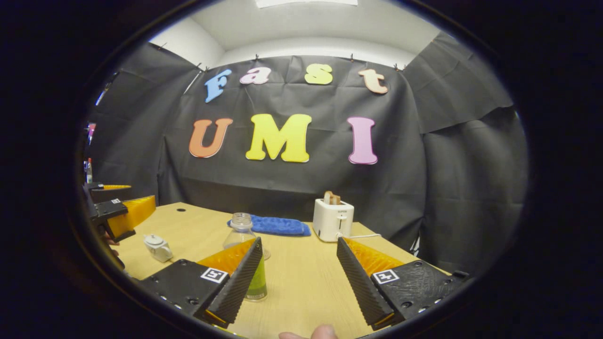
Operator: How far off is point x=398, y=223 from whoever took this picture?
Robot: Point x=398, y=223 sits about 76.2 cm away.
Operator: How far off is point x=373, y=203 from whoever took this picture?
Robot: Point x=373, y=203 sits about 78.5 cm away.
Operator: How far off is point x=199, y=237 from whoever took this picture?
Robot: Point x=199, y=237 sits about 44.0 cm away.
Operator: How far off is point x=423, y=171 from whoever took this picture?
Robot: Point x=423, y=171 sits about 73.7 cm away.
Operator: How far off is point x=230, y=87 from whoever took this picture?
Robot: Point x=230, y=87 sits about 84.3 cm away.
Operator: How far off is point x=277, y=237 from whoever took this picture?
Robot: Point x=277, y=237 sits about 57.1 cm away.
